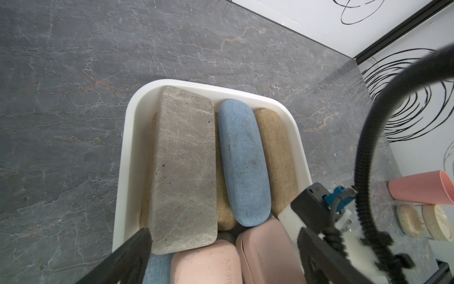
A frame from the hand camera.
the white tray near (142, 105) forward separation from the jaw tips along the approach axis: 118 mm.
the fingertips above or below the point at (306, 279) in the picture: Above.
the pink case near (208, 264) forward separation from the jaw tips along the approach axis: 22 mm.
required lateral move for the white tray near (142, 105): Left.
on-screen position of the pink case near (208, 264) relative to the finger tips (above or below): Below.
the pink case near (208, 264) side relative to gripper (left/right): Left.
